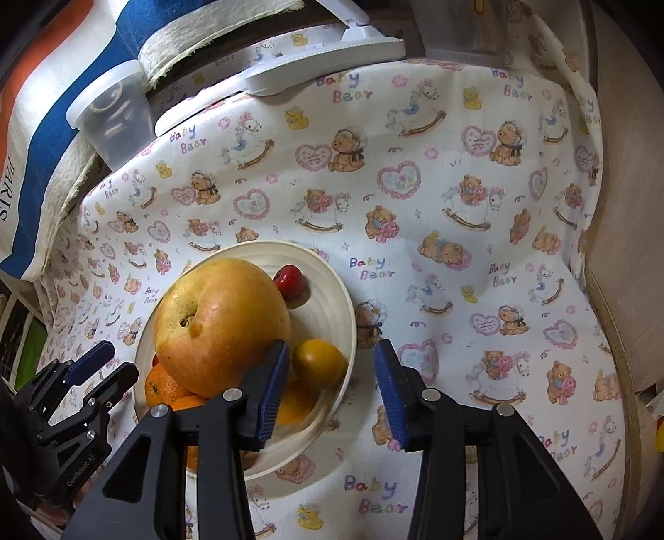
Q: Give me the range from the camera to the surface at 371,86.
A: ~13.6 cm
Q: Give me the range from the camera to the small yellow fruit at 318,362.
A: ~12.7 cm
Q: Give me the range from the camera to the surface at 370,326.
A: ~17.6 cm
